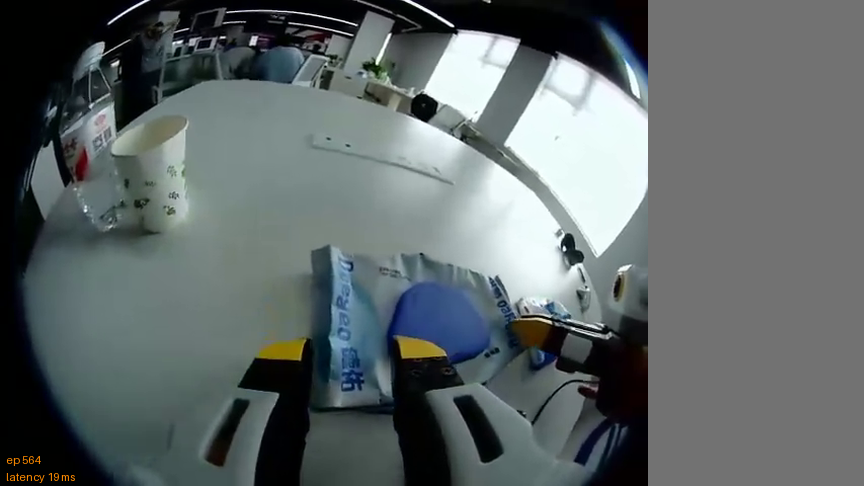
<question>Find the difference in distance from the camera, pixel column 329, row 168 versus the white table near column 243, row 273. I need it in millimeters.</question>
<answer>121 millimeters, approximately.</answer>
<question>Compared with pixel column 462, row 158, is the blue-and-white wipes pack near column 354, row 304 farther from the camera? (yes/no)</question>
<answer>No</answer>
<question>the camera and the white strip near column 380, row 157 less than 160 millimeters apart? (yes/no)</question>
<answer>No</answer>
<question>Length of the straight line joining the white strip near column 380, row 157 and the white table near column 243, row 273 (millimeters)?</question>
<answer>It's about 295 millimeters.</answer>
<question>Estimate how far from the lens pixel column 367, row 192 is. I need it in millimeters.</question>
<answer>Pixel column 367, row 192 sits about 252 millimeters away.</answer>
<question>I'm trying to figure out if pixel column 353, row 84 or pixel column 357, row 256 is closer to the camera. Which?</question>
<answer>Pixel column 357, row 256, I think.</answer>
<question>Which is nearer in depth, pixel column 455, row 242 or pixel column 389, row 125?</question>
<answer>Pixel column 455, row 242 is the nearer one.</answer>
